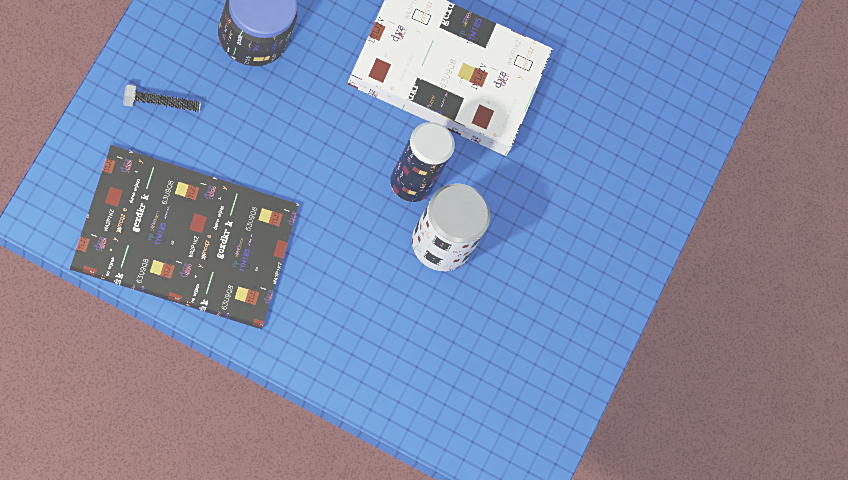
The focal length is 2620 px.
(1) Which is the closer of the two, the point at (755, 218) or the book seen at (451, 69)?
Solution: book seen at (451, 69)
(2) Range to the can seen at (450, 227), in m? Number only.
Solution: 3.06
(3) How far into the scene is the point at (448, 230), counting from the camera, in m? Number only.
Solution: 3.06
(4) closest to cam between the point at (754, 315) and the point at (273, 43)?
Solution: point at (273, 43)
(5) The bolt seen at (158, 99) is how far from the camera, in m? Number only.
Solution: 3.14
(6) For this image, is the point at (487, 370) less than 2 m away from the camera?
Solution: No.
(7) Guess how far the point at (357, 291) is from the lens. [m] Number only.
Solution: 3.13
